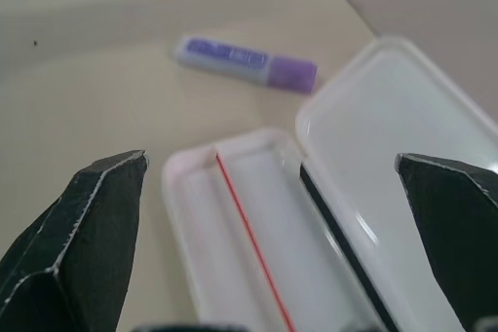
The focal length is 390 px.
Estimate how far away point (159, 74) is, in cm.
30.6
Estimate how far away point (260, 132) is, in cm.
26.7
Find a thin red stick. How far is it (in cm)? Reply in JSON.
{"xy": [223, 170], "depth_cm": 24.6}
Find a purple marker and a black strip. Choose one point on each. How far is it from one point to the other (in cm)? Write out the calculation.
Purple marker: pixel (290, 73), depth ≈ 29.7 cm
Black strip: pixel (336, 229), depth ≈ 21.7 cm
Offset in the image plane ≈ 9.9 cm
Depth offset = 29.7 − 21.7 = 8.0 cm
Distance = √(offset in the image plane² + depth offset²) = √(9.9² + 8.0²) = 12.7 cm
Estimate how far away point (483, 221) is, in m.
0.070
